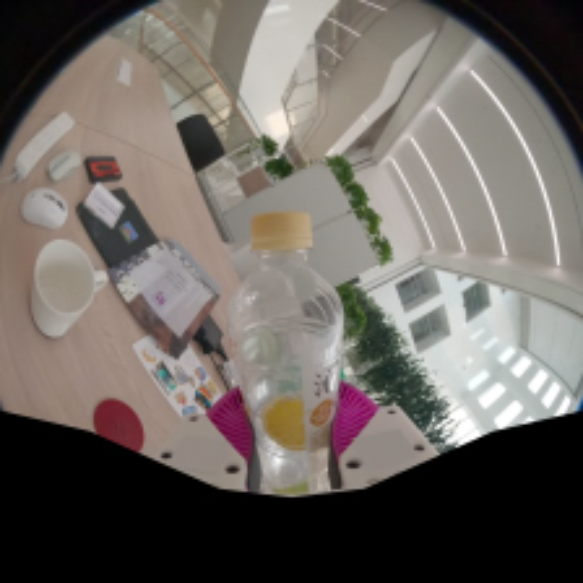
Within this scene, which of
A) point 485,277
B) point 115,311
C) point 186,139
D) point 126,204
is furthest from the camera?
point 485,277

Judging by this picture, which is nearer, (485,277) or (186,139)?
(186,139)

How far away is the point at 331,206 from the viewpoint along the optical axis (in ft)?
9.14

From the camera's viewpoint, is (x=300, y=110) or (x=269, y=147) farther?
(x=300, y=110)

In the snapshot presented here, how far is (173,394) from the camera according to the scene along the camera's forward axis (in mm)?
345

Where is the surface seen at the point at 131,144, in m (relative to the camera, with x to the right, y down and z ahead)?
(-0.507, -0.461, 0.456)

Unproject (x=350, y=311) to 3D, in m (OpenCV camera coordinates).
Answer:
(0.821, 0.290, 3.127)

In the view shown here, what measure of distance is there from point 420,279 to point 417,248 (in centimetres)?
151.5

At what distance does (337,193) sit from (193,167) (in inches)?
79.77

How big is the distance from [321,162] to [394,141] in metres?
5.58

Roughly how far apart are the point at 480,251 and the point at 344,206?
559.7 centimetres

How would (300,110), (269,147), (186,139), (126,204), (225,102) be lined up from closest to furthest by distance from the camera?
1. (126,204)
2. (186,139)
3. (269,147)
4. (225,102)
5. (300,110)

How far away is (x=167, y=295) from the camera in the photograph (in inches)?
17.14

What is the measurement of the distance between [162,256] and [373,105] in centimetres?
662.5

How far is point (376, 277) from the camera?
799.8 centimetres

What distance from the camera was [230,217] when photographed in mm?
2935

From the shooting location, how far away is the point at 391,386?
3048 millimetres

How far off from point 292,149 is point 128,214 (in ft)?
23.18

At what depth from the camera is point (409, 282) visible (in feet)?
24.07

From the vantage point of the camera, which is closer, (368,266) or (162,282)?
(162,282)

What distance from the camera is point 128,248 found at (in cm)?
37.3

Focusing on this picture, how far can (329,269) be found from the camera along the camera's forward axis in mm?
2939

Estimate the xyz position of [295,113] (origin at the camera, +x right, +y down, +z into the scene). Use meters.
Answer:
(0.091, -4.324, 4.297)
